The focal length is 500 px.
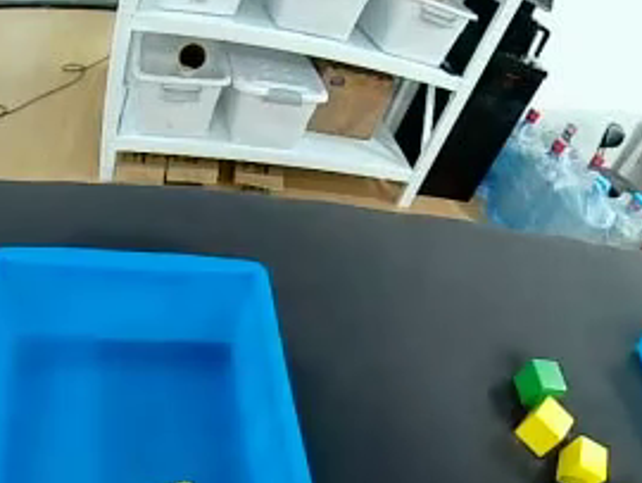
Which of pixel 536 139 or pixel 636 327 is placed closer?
pixel 636 327

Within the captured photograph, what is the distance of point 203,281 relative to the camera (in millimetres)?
288

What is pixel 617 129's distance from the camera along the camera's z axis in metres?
2.021

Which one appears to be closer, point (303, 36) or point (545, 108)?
point (303, 36)

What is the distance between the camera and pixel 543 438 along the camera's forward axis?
0.334 metres

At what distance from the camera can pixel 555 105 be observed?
2.180m

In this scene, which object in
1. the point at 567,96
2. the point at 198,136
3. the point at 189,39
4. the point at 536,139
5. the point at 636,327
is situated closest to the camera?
the point at 636,327

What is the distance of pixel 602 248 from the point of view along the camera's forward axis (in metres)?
0.671

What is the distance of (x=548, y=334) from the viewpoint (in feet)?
1.509

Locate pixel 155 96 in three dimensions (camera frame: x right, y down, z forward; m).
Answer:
(-0.492, -0.437, 1.391)

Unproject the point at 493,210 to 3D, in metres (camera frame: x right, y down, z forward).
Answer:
(0.730, -0.144, 2.054)

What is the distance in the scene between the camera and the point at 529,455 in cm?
33.7

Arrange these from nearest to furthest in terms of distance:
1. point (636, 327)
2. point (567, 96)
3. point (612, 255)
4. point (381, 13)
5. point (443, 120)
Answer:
point (636, 327), point (612, 255), point (381, 13), point (443, 120), point (567, 96)

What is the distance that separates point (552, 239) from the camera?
62.2cm

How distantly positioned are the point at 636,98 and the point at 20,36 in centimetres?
312.7

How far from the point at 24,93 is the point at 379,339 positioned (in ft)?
6.239

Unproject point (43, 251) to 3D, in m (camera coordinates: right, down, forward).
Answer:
(-0.158, 0.000, 0.255)

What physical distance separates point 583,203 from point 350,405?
1674 mm

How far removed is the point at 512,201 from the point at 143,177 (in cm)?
141.6

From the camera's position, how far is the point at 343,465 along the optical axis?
291 millimetres

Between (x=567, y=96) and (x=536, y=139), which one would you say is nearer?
(x=536, y=139)

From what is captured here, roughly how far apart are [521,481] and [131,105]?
1505 mm

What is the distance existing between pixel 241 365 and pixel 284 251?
5.59 inches
